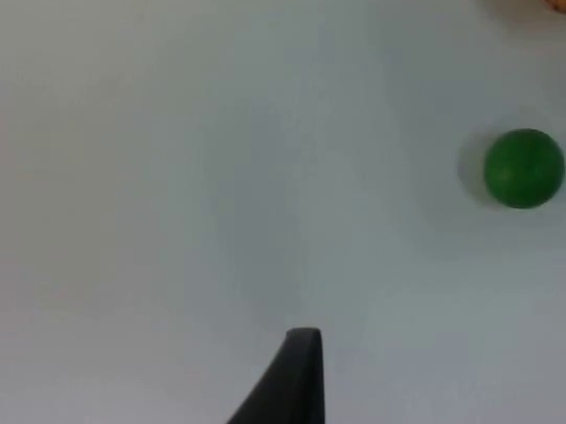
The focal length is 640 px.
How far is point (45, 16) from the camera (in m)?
0.37
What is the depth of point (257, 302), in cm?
34.9
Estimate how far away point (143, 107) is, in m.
0.36
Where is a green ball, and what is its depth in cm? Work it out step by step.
Pixel: (524, 168)
Edges: (483, 169), (565, 169)
Size in the image = 565 - 483 = 82 px
Physical size: about 4.3 cm
Distance = focal length * physical size / size in the image = 640 * 4.3 / 82 = 33.6 cm
